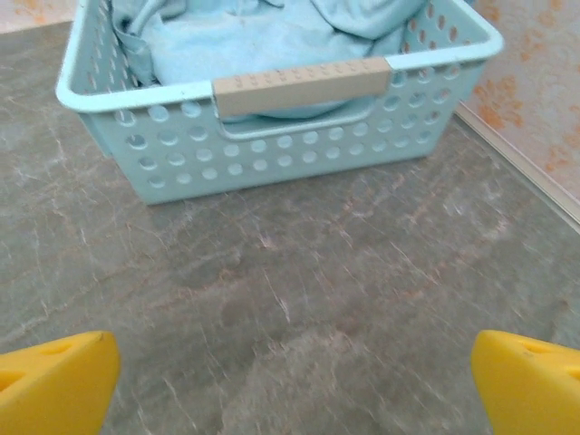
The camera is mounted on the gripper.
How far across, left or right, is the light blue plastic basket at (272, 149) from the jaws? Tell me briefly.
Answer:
Estimate: 0.5 inches to the left.
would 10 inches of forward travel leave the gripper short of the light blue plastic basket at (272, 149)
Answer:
No
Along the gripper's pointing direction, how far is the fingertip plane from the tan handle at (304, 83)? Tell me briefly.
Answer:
The tan handle at (304, 83) is 3.7 inches ahead.
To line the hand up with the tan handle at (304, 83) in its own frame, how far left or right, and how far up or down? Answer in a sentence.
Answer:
It's 0.2 inches to the right and 2.2 inches up in the gripper's frame.
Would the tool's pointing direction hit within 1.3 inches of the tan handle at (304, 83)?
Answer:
No
